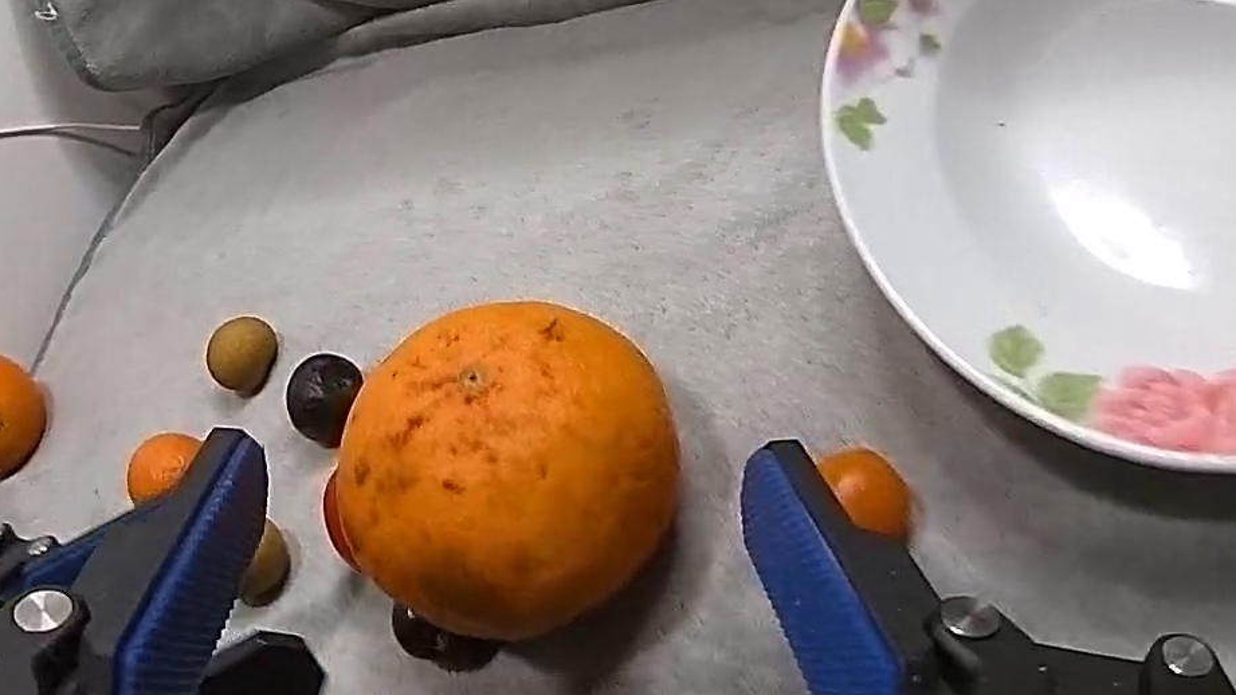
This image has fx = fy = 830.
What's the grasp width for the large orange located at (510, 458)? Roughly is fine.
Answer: The true width of the large orange located at (510, 458) is 7cm.
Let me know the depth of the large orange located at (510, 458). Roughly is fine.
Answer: Along the camera's viewing axis, the large orange located at (510, 458) is 14cm out.
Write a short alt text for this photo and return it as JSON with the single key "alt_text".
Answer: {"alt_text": "A robot gripper reaching toward a large orange citrus fruit among smaller fruits on a pale grey cloth, with a floral plate nearby"}
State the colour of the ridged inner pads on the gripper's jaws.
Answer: Blue
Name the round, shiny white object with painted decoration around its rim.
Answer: A plate
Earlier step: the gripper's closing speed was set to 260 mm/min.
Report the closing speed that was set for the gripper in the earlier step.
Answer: The gripper's closing speed was set to 260 mm/min.
